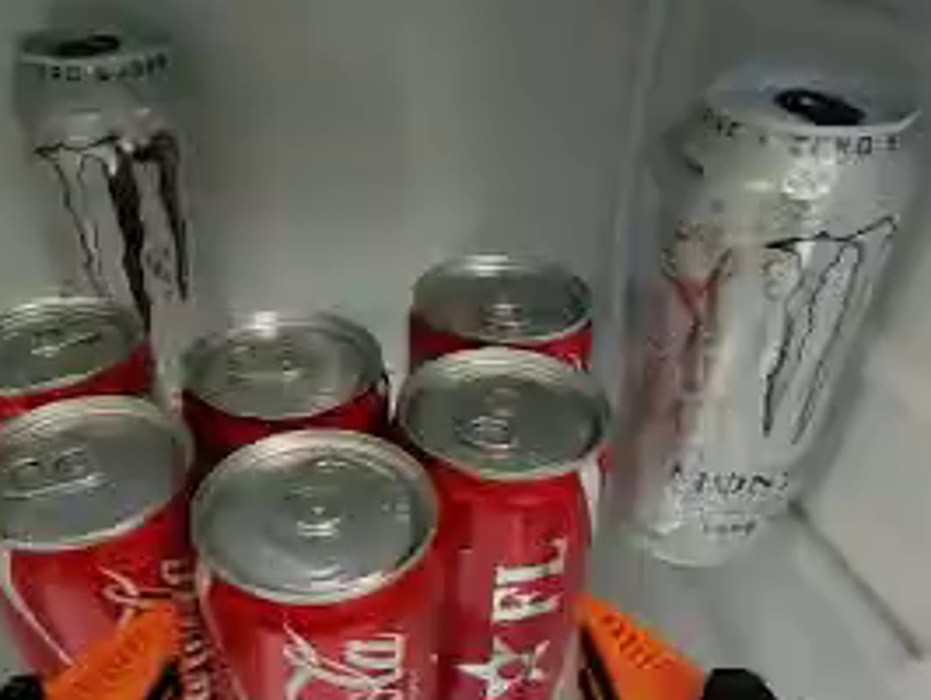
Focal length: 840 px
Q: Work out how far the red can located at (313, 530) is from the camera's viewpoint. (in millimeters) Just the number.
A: 174
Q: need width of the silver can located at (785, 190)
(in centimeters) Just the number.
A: 6.5
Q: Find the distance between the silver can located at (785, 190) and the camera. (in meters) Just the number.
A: 0.216
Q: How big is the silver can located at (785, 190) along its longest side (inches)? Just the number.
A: 6.2
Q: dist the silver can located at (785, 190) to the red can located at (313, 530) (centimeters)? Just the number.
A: 15.3
